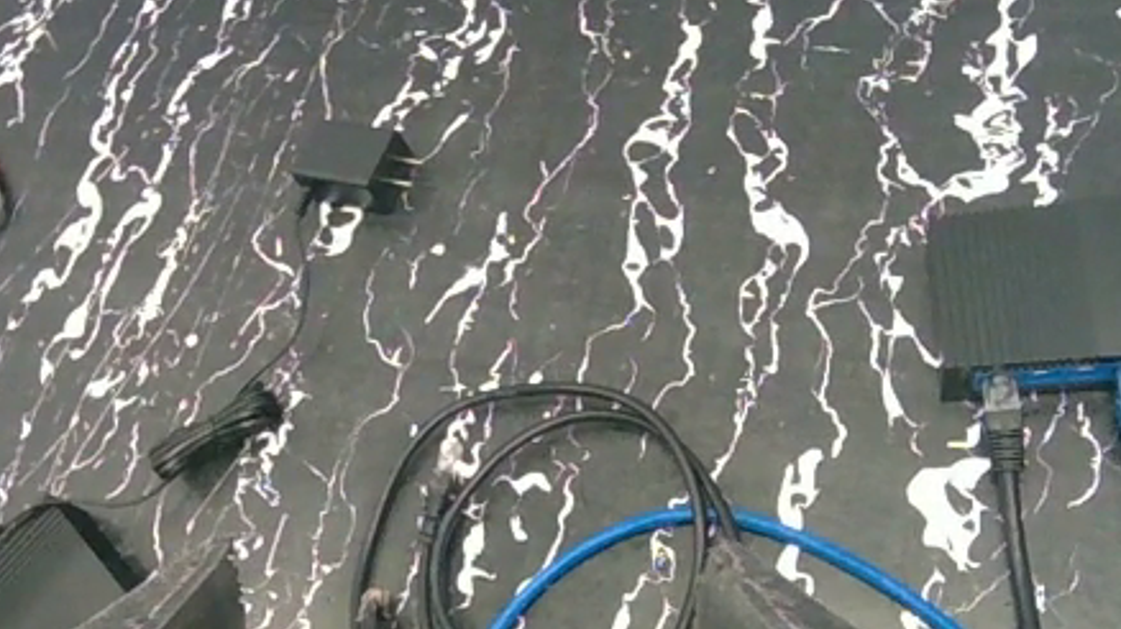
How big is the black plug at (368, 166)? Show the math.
True span ~ 5.9 cm
Edges: (295, 163), (413, 168)
Span in the image = sqrt((413 - 295)**2 + (168 - 163)**2) = 118 px
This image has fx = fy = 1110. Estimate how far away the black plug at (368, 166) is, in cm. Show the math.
Depth = focal length * true span / span in the image = 1110 * 5.9 / 118 = 55.5 cm
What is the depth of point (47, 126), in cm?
67.5
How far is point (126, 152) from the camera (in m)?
0.64
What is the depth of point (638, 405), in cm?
44.3
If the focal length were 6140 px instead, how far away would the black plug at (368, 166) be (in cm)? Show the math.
Depth = focal length * true span / span in the image = 6140 * 5.9 / 118 = 307.0 cm
